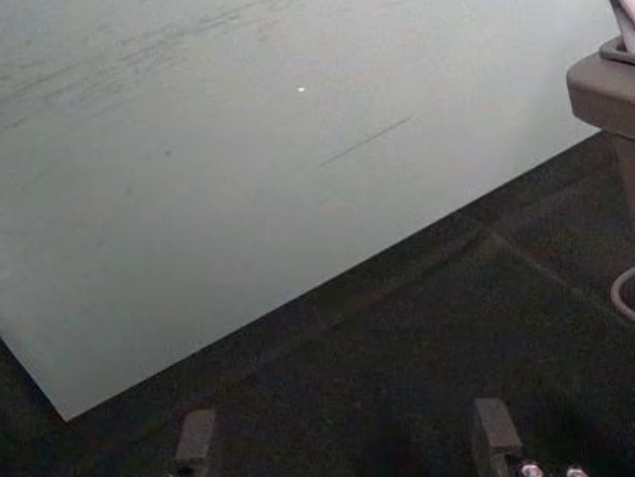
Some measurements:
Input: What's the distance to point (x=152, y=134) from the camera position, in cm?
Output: 66.5 centimetres
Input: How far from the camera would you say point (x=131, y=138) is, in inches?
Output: 26.0 inches
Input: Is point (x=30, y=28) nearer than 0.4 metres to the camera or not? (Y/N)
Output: N
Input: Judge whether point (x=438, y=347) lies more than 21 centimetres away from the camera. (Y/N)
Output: Y
